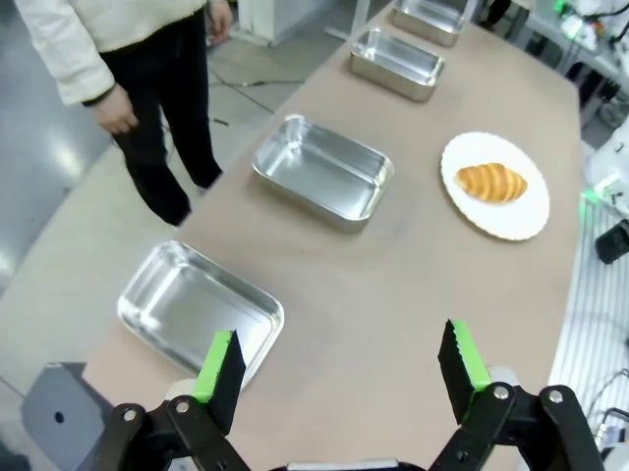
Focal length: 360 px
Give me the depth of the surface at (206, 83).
The depth is 40.2 in.
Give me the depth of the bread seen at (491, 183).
The depth is 20.9 in.
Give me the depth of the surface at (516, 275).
The depth is 19.9 in.
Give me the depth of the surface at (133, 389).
The depth is 15.4 in.
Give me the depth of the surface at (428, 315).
The depth is 18.4 in.
